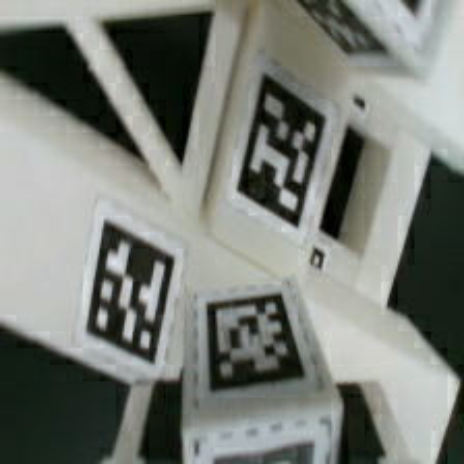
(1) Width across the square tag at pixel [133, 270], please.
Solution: For the square tag at pixel [133, 270], the width is 0.024 m.
